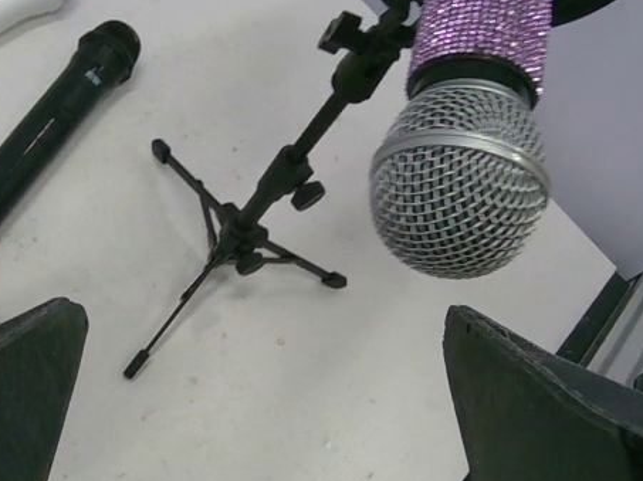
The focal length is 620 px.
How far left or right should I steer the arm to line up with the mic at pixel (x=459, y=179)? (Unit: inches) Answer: Right 2.0 in
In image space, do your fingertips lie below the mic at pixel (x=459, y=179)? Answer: Yes
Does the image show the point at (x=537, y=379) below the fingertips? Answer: Yes
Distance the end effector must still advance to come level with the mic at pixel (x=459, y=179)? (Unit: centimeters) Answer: 3.1 cm
